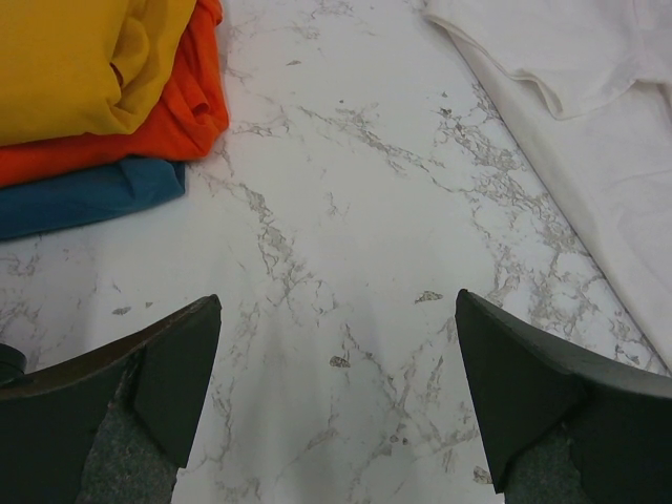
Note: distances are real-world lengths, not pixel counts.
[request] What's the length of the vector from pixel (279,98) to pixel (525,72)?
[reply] 189 millimeters
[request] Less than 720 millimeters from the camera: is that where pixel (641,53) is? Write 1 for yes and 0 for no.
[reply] 1
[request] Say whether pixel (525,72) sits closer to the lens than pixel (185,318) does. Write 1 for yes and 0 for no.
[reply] 0
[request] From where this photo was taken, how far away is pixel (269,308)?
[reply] 231 millimeters
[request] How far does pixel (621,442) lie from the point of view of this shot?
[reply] 63 millimeters
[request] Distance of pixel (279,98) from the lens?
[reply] 318 millimeters
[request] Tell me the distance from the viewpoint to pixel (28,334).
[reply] 225 millimeters
